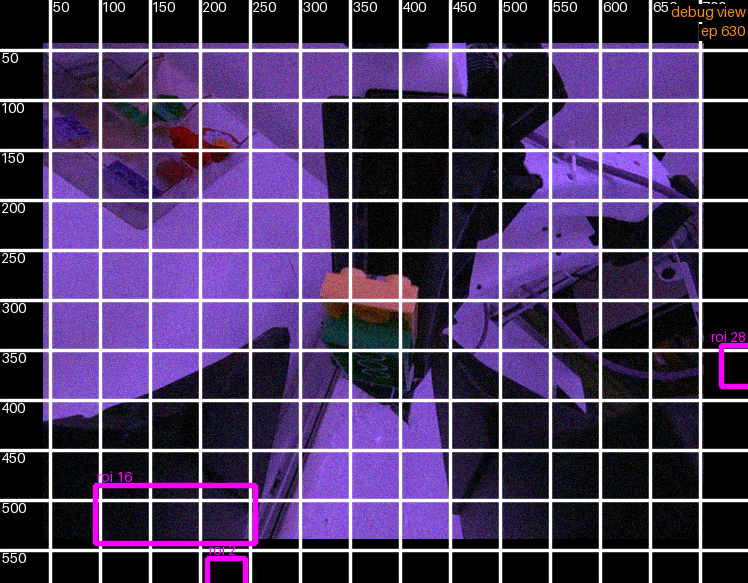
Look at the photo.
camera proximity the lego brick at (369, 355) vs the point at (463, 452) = The point at (463, 452)
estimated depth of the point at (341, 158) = 191 mm
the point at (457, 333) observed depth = 774 mm
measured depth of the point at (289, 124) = 758 mm
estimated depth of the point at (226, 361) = 108 mm
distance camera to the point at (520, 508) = 63 mm
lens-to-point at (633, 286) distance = 3318 mm
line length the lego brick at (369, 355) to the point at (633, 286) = 3834 mm
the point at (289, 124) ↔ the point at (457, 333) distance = 504 mm
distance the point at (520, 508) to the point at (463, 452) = 28 mm
